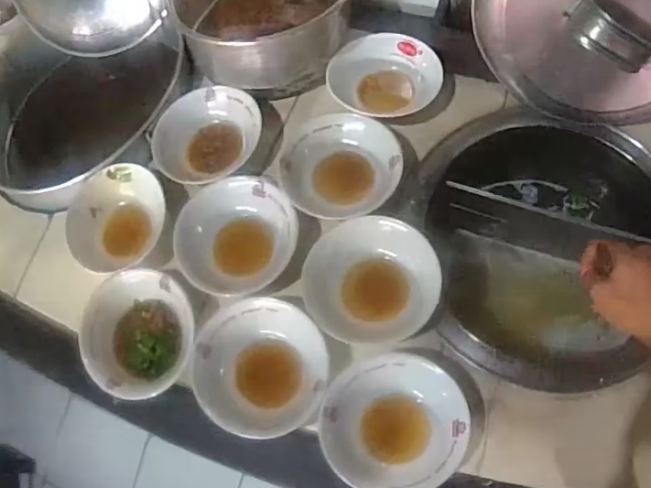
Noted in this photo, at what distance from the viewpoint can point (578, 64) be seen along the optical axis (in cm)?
66.1

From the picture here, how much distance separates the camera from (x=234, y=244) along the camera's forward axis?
70.8cm

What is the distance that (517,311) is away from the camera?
31.71 inches

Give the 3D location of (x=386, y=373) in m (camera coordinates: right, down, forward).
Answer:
(0.063, 0.144, 0.611)

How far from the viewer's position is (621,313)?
46.6 centimetres

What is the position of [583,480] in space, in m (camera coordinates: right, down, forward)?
(0.275, 0.276, 0.548)

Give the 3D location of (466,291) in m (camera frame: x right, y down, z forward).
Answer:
(0.212, 0.073, 0.841)

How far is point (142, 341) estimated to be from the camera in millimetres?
669

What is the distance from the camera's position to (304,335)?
2.076ft

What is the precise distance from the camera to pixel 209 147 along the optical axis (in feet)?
2.602

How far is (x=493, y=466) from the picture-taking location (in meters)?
0.582

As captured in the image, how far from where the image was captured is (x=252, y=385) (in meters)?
0.642
